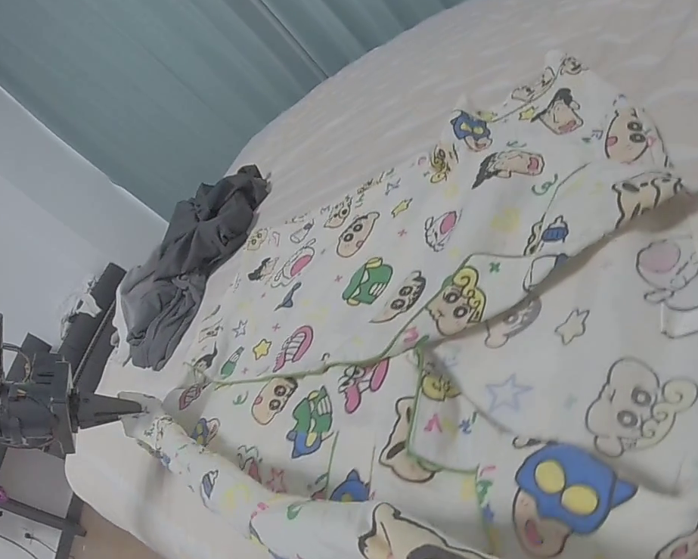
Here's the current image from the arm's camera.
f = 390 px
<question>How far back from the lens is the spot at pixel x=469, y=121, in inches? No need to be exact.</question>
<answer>14 in</answer>
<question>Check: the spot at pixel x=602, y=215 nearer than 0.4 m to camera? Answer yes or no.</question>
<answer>yes</answer>
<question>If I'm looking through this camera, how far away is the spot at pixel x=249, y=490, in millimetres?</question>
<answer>204 mm</answer>
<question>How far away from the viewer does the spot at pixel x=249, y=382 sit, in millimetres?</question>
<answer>381 mm</answer>
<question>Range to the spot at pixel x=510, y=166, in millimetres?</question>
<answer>281 mm</answer>
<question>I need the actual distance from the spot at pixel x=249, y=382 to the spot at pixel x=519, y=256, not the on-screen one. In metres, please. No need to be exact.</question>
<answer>0.28 m</answer>
